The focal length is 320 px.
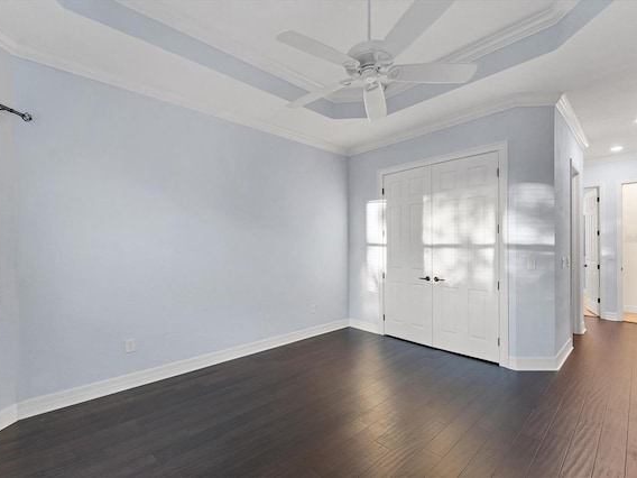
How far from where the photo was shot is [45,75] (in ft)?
8.11

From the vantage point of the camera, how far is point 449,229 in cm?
393

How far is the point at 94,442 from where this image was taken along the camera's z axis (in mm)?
2124

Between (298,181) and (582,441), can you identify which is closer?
(582,441)

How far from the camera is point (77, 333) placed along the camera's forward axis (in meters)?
2.61

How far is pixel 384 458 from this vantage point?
2.02 metres

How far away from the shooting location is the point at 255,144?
390 centimetres

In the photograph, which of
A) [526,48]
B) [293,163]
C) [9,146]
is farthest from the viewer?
[293,163]

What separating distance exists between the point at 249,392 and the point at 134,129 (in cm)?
261

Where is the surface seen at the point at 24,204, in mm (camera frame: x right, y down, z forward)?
(-2236, -260, 2378)

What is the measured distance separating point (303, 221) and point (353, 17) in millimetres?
2507

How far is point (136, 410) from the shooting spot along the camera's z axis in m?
2.54

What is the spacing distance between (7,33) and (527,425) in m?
4.65

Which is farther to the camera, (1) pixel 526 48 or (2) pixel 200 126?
(2) pixel 200 126

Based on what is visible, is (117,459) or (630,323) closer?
(117,459)

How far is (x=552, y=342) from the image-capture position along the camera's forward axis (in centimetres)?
338

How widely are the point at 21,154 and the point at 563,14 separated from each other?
13.7ft

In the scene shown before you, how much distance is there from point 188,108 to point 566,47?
3317 mm

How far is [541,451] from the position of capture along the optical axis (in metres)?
2.11

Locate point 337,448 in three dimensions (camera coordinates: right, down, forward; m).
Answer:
(0.12, 1.36, 2.11)

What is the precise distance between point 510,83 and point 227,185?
9.82 feet

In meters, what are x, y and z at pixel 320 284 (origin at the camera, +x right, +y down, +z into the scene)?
(0.02, 0.66, 4.71)

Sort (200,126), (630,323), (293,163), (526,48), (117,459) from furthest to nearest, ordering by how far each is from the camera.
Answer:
(630,323), (293,163), (200,126), (526,48), (117,459)
